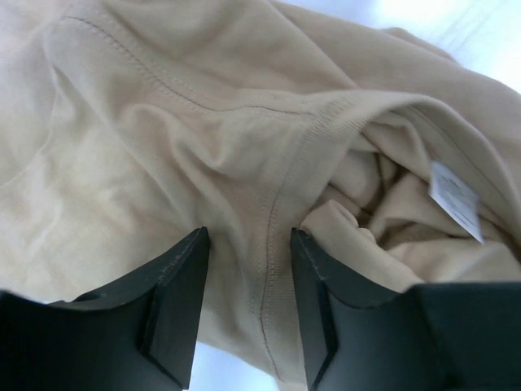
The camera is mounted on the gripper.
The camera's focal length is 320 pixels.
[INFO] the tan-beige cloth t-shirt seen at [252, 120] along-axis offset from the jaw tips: 3 cm
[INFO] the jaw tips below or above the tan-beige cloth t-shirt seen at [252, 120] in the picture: below
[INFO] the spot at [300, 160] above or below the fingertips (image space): above
